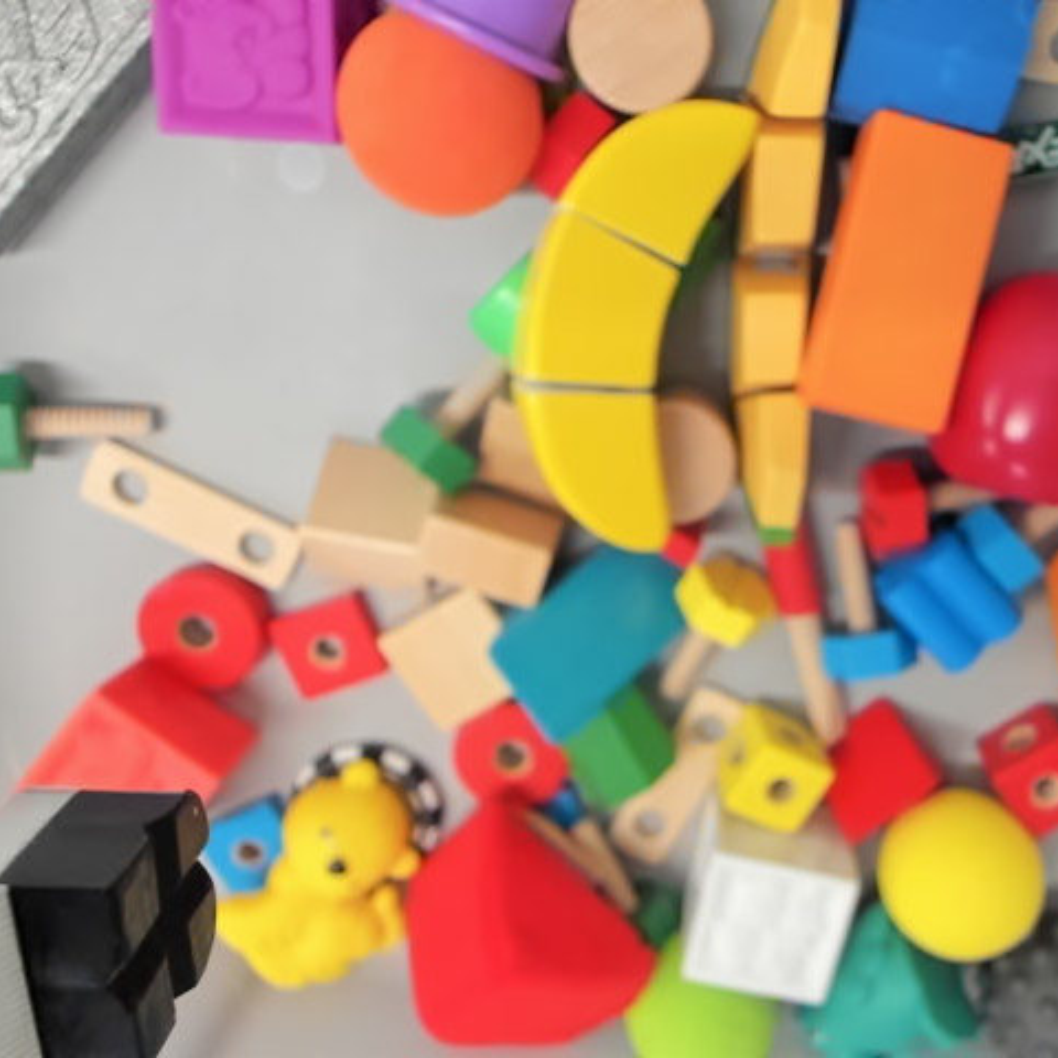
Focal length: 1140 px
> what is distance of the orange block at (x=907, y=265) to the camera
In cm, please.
34.1 centimetres
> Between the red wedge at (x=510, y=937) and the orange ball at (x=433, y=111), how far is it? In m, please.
0.273 metres
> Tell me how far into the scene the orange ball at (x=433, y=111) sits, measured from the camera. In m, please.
0.323 metres
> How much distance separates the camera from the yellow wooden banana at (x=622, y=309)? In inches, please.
13.3 inches
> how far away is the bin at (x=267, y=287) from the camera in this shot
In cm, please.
40.6 centimetres
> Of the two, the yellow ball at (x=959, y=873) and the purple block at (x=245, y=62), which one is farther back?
The yellow ball
